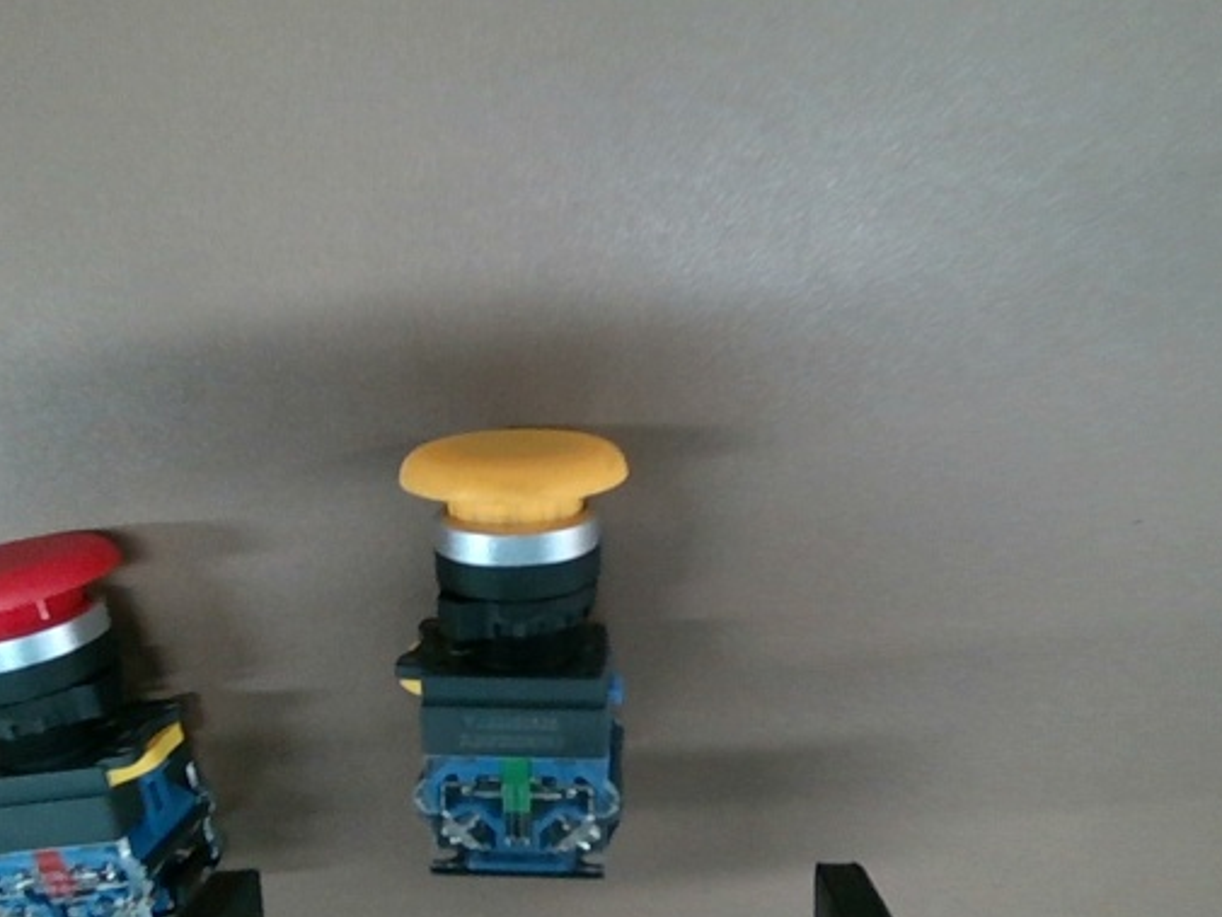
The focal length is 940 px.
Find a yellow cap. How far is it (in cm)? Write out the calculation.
Position in the image: (528, 477)
Edges: (400, 479), (625, 479)
Size in pixels = 625 - 400 = 225 px
True size: about 3.9 cm
Distance = focal length * true size / size in pixels = 940 * 3.9 / 225 = 16.3 cm
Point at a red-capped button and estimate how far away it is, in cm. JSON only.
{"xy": [6, 589], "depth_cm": 16.6}
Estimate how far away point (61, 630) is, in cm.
17.1
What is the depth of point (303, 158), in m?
0.171
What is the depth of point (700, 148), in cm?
16.8
